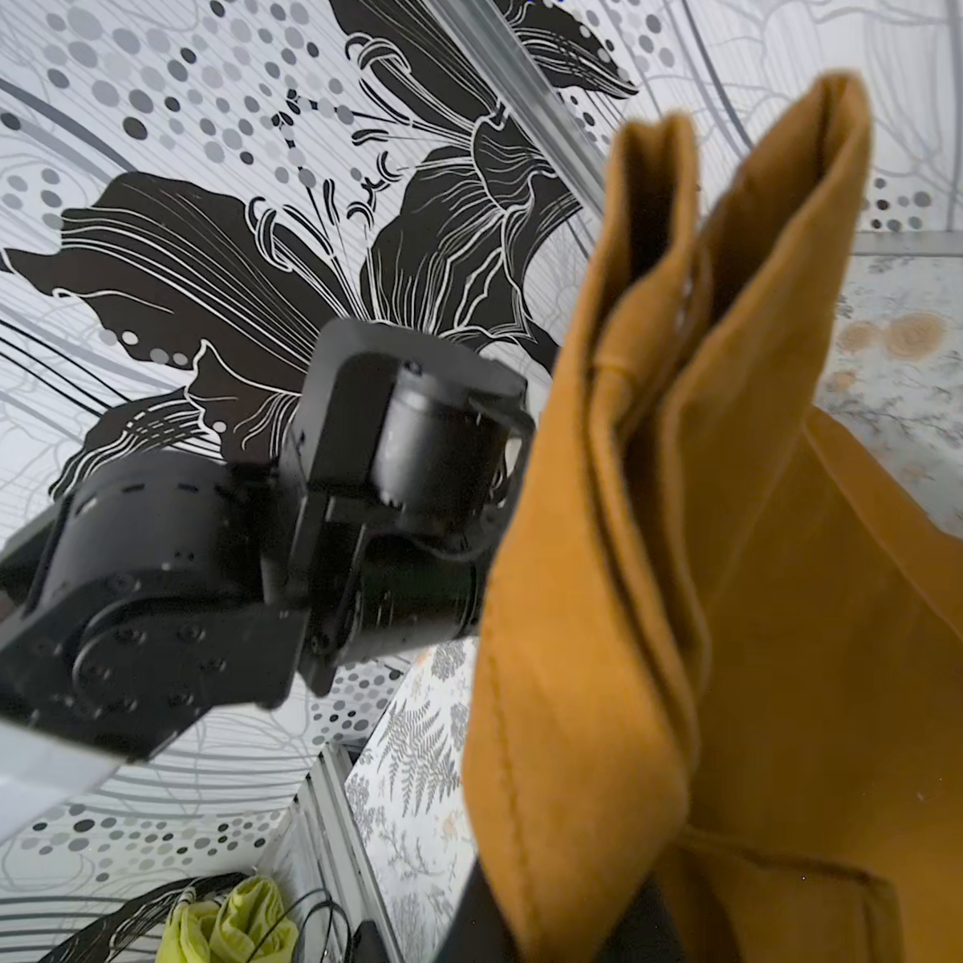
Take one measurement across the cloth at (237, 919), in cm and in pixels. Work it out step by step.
Physical span ≈ 12.9 cm
Edge pixels: (168, 919), (287, 919)
Apparent span = 287 - 168 = 119 px
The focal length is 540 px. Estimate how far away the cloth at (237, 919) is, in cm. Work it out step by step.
Distance = focal length * physical span / apparent span = 540 * 12.9 / 119 = 58.5 cm
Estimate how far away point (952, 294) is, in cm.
40.4
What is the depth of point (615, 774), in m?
0.07
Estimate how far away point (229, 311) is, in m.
0.51
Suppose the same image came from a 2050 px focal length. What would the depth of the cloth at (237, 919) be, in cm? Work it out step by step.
Distance = focal length * physical span / apparent span = 2050 * 12.9 / 119 = 222.2 cm
